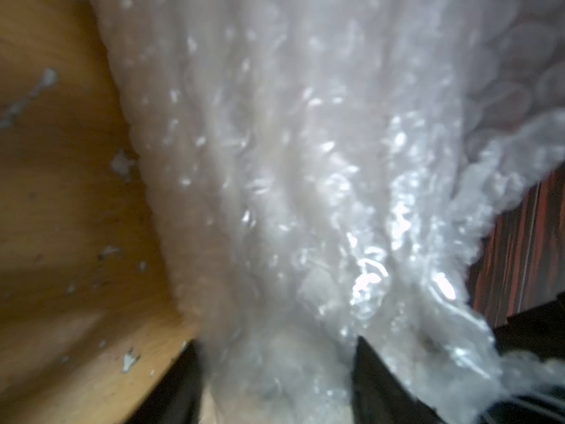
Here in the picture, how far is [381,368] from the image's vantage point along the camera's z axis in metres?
0.08

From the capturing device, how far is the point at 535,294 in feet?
1.80

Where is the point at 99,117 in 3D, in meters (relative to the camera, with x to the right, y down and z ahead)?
(-0.067, -0.032, 0.082)

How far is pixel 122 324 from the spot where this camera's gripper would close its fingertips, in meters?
0.06

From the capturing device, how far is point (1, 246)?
0.211 ft

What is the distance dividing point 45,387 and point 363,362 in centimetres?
10.8

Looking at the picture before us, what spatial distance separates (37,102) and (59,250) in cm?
4.5

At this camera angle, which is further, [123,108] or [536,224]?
[536,224]

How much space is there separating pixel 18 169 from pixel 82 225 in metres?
0.02

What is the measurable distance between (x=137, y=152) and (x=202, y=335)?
0.254ft

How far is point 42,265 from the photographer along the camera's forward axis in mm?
72

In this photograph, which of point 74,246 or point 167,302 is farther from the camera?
point 167,302

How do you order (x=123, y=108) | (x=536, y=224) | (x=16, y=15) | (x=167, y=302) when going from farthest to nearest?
1. (x=536, y=224)
2. (x=167, y=302)
3. (x=123, y=108)
4. (x=16, y=15)

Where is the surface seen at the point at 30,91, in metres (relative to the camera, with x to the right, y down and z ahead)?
(-0.076, -0.034, 0.067)

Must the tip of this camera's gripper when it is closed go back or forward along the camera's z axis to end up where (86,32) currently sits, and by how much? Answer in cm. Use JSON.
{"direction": "back", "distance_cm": 1.8}

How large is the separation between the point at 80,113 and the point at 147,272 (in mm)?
63

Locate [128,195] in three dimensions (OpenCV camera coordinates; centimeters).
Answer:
(-6.3, -0.6, 9.3)

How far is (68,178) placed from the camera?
0.250ft

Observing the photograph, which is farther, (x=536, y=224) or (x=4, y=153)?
(x=536, y=224)

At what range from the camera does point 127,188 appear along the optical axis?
0.09 metres

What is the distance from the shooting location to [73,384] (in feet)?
0.27

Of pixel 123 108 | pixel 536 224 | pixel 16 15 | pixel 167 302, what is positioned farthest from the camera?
pixel 536 224

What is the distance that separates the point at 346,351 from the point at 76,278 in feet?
0.34

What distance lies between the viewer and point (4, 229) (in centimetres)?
6.4

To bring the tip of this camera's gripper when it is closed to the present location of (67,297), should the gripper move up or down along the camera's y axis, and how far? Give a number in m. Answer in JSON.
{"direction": "up", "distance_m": 0.022}

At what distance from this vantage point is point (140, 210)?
9.8 cm

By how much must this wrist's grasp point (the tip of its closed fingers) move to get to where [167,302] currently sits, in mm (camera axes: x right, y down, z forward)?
(-50, -9, 18)
